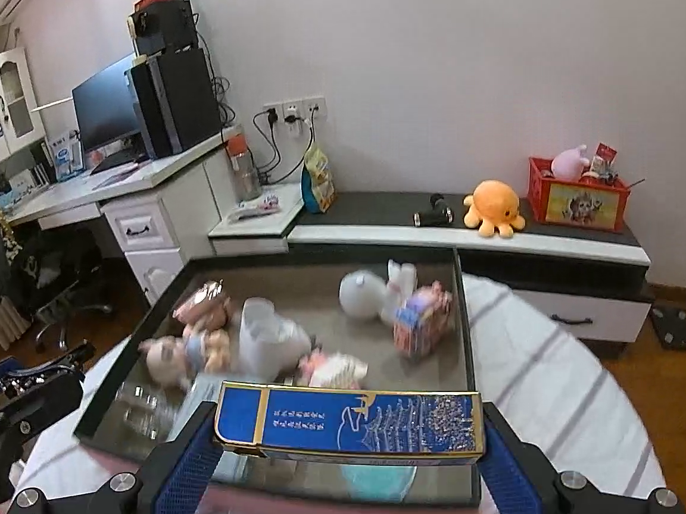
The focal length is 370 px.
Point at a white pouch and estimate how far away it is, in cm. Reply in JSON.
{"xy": [267, 335], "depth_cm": 26.7}
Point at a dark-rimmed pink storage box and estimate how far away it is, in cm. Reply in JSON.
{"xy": [327, 507], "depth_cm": 17.0}
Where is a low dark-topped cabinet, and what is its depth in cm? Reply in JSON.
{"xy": [530, 243], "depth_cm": 95.1}
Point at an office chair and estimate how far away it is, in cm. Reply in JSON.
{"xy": [48, 267], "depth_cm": 132.9}
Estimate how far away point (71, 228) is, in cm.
148.5
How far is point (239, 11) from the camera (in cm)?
97.6
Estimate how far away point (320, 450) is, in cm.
9.4
